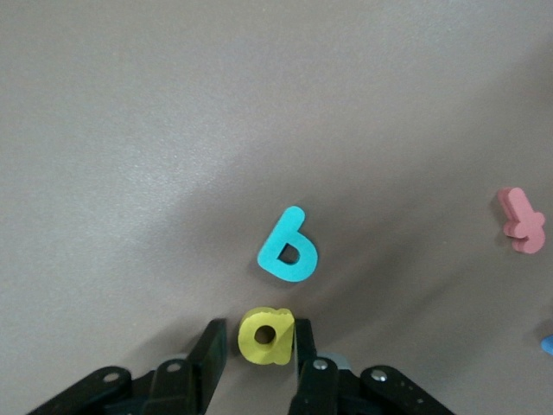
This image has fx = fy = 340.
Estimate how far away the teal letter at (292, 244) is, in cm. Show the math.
Real span ~ 2.5 cm
Opposite edges: (272, 232), (317, 260)
Apparent span = sqrt((317 - 272)**2 + (260 - 232)**2) = 53 px
Distance from the camera = focal length * real span / apparent span = 340 * 2.5 / 53 = 16.0 cm
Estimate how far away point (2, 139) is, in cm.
14.6
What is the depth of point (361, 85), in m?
0.160
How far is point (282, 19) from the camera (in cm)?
15.6
